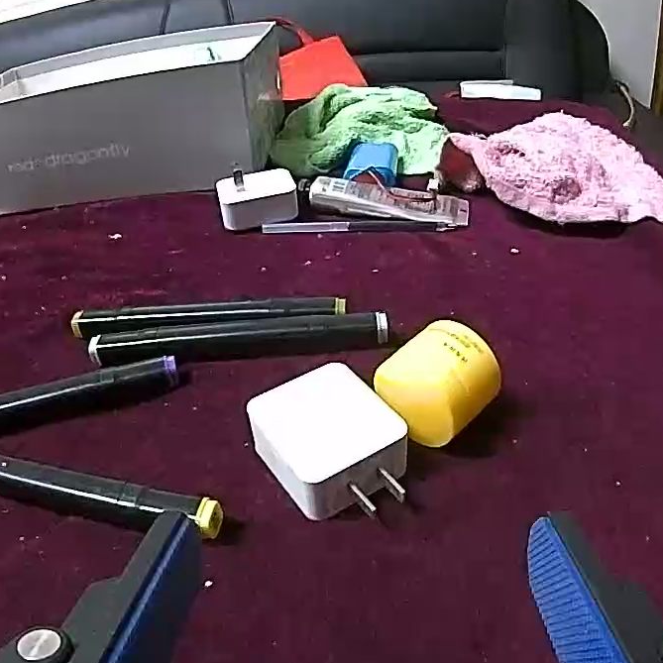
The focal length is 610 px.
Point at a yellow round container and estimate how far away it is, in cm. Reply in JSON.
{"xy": [436, 379], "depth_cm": 21.9}
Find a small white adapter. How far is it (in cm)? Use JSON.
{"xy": [254, 193], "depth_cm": 36.2}
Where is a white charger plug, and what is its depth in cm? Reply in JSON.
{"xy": [328, 436], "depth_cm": 21.2}
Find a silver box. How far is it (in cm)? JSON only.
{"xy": [106, 136], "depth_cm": 38.2}
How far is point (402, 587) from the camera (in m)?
0.190
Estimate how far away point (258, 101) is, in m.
0.411
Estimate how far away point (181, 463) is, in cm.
23.3
